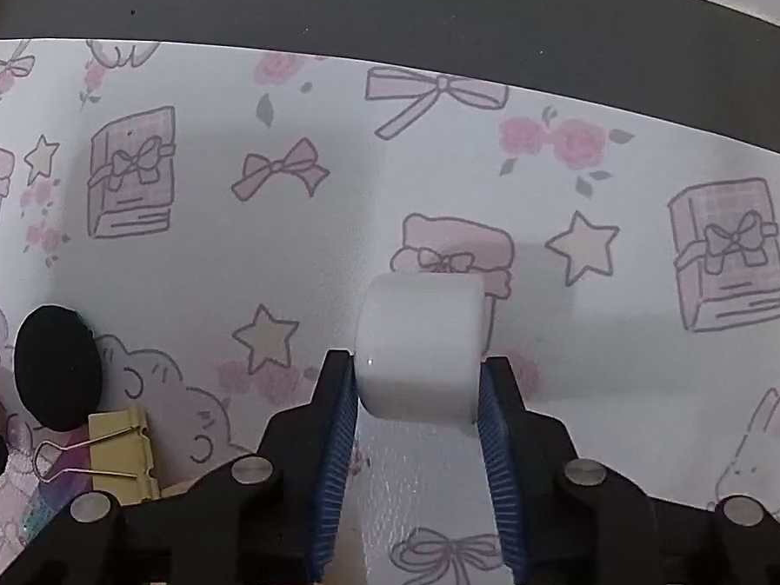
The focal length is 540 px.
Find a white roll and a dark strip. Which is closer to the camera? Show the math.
White roll: pixel (420, 333), depth ≈ 11.1 cm
Dark strip: pixel (450, 7), depth ≈ 15.1 cm
Compare the depths: 11.1 < 15.1
Closer to the camera: white roll
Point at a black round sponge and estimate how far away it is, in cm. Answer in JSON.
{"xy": [58, 372], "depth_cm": 13.8}
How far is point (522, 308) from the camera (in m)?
0.14
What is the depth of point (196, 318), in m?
0.14
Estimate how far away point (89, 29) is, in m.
0.17
